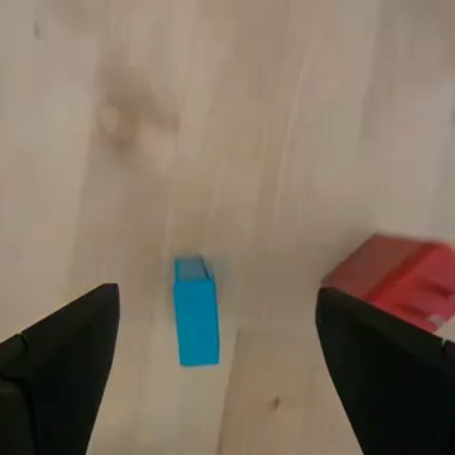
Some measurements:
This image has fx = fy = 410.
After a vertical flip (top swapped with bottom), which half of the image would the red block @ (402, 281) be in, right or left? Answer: Right
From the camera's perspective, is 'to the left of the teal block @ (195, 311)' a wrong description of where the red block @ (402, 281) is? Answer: Yes
